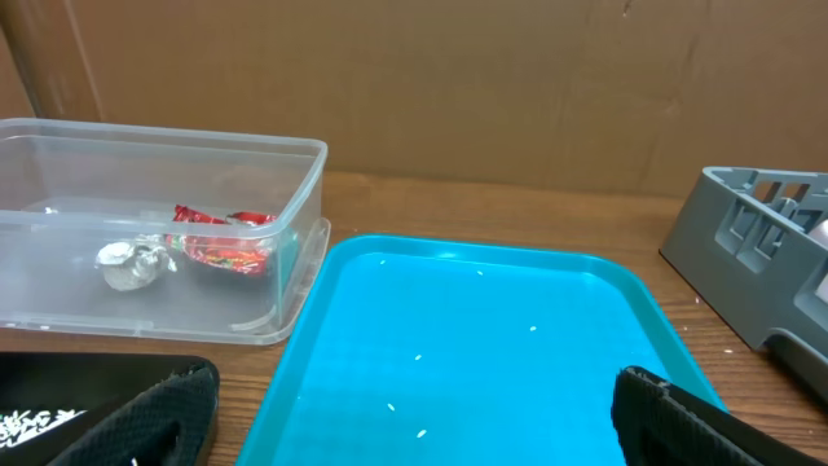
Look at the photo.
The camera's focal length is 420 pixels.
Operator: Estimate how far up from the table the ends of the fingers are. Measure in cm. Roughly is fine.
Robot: 17 centimetres
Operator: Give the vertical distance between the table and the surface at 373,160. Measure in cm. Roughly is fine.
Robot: 2 centimetres
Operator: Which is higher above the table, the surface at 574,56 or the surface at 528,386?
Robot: The surface at 574,56
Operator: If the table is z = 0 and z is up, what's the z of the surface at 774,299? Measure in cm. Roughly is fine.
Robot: 5 centimetres
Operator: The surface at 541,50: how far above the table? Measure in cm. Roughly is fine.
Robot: 19 centimetres
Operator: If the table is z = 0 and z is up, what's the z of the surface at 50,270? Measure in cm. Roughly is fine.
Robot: 6 centimetres
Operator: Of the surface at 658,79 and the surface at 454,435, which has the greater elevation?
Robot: The surface at 658,79
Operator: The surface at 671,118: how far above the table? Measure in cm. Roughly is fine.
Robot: 12 centimetres
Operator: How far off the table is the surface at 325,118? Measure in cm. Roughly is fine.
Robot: 8 centimetres
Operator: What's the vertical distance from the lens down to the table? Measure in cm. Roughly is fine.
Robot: 24 centimetres
